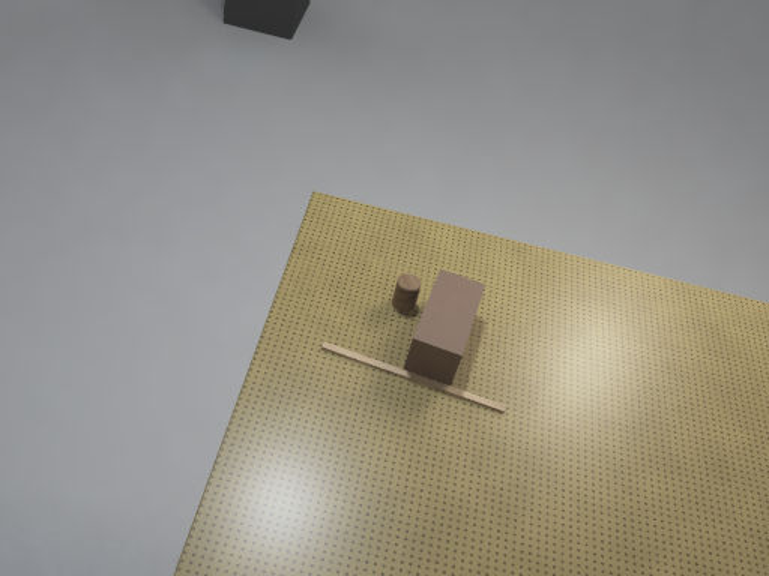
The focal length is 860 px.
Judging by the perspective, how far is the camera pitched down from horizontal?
around 44°
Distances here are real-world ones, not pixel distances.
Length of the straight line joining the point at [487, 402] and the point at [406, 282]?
around 7.2 inches
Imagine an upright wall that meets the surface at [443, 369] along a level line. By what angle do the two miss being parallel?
around 0°
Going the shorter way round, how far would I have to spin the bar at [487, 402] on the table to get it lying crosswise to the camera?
around 17°
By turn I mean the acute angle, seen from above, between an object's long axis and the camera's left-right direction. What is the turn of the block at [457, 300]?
around 73°
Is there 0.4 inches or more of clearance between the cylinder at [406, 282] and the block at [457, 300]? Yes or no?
yes
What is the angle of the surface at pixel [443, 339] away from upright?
around 89°
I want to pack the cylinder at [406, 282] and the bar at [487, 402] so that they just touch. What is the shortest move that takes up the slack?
around 3.7 inches
